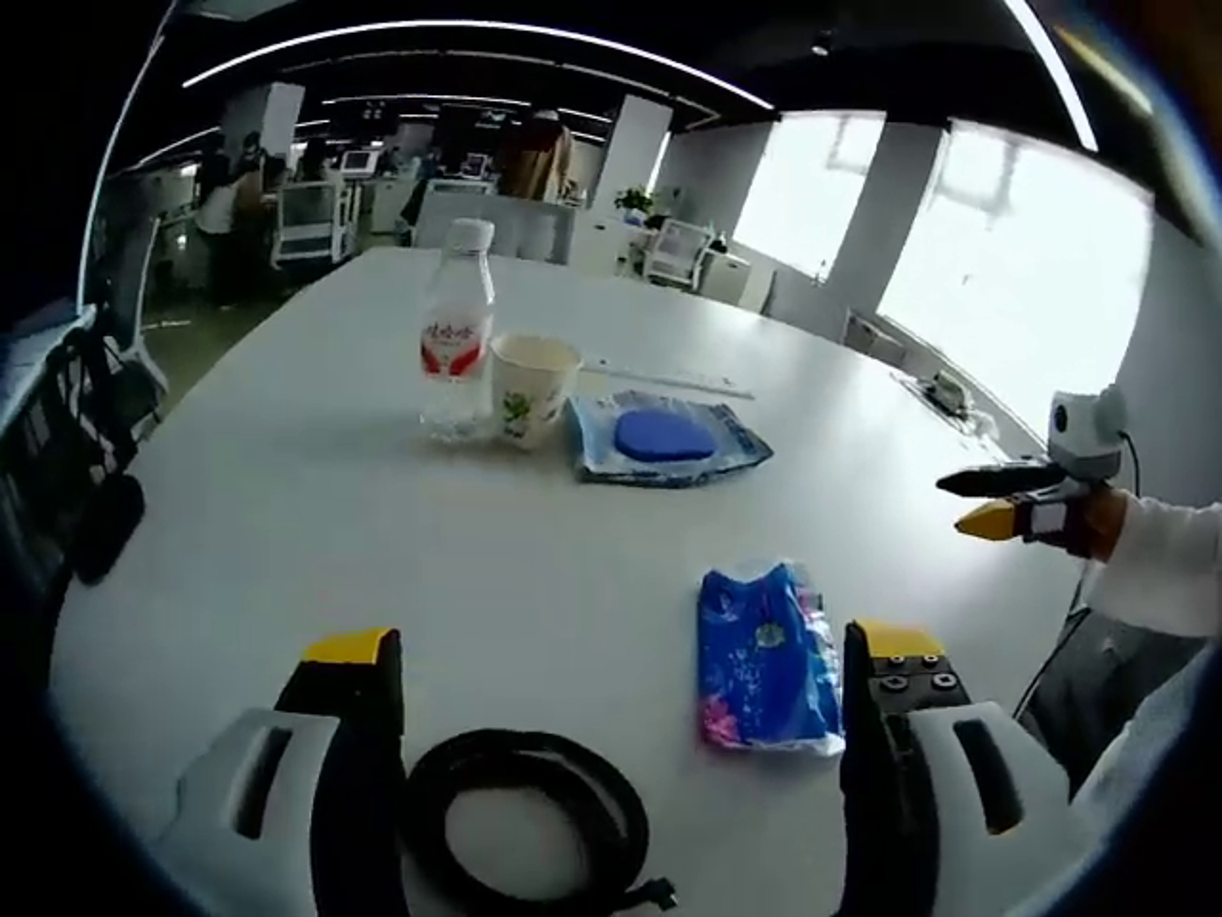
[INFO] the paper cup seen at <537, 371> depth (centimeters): 28.7
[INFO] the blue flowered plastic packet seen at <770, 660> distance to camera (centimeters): 21.8
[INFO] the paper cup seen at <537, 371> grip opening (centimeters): 6.2
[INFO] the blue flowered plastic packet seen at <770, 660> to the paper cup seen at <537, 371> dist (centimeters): 25.4
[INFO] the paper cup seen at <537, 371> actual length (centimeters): 9.5
